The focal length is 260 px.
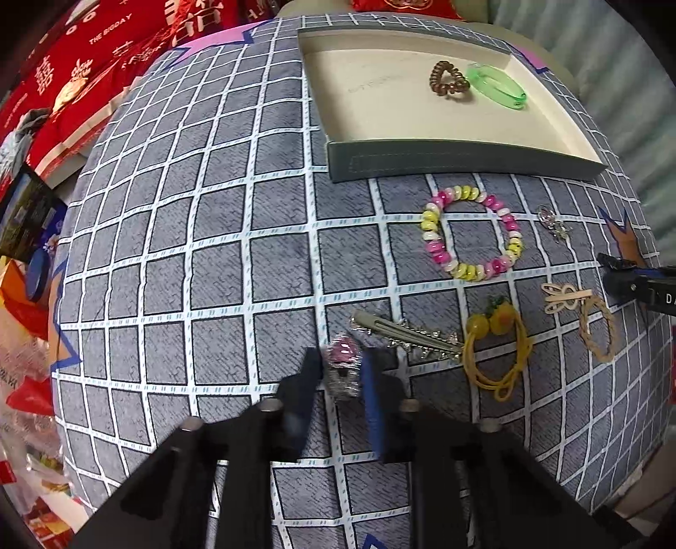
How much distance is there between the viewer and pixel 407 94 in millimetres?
175

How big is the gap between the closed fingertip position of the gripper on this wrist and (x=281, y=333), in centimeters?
3.3

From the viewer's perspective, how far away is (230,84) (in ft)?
0.61

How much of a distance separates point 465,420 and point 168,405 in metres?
0.17

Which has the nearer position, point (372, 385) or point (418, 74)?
point (372, 385)

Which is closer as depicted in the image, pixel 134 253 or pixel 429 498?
pixel 429 498

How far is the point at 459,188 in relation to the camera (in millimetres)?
148

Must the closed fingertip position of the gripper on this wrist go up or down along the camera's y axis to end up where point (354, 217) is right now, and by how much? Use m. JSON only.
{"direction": "up", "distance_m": 0.076}

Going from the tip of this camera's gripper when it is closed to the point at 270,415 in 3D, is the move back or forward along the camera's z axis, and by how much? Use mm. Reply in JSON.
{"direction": "back", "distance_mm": 56}

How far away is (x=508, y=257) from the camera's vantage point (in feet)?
0.45

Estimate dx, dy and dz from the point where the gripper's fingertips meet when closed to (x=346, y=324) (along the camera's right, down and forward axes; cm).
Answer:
(0.3, -1.7, 0.2)

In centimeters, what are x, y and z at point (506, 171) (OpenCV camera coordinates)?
(12.7, -9.1, 15.7)

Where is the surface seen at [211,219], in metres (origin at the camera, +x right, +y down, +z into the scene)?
(-0.082, -0.044, 0.147)

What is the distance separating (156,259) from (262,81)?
7.63 inches

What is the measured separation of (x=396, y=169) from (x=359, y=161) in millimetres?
27

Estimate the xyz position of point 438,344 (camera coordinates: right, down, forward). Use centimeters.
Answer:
(5.1, 2.9, 12.7)

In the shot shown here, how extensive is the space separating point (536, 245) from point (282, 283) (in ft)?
0.57

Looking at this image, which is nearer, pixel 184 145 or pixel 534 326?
pixel 534 326

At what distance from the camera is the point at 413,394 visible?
0.12 m

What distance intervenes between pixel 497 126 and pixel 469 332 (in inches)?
7.50

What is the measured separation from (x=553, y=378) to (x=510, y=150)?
156 millimetres

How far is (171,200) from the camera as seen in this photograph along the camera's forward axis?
0.497ft

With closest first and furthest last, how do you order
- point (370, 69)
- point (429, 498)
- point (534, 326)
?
point (429, 498)
point (534, 326)
point (370, 69)

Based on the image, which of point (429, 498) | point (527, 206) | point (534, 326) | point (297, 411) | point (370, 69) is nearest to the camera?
point (429, 498)

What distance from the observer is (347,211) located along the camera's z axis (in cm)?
14.8

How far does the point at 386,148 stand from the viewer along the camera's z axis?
0.13 meters

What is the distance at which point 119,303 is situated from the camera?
13.3 centimetres
